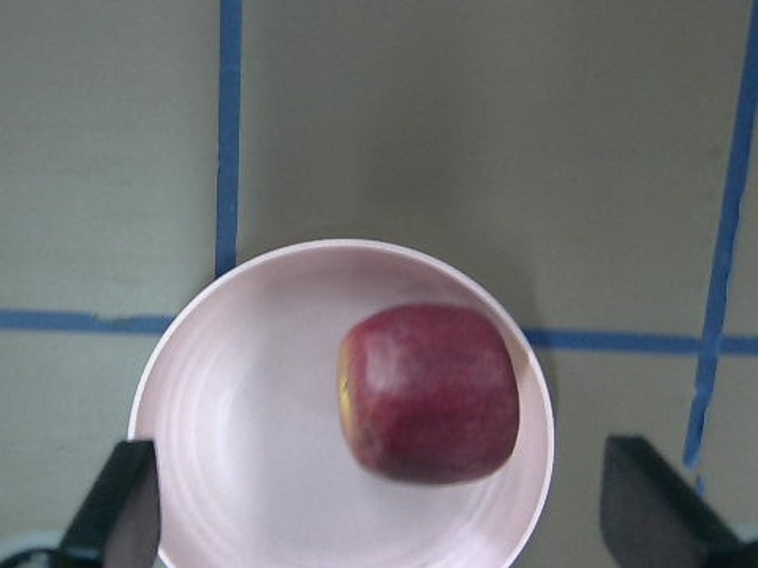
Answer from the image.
A gripper closing on the apple needs an opening of about 72 mm.
The camera is separated from the apple by 284 mm.
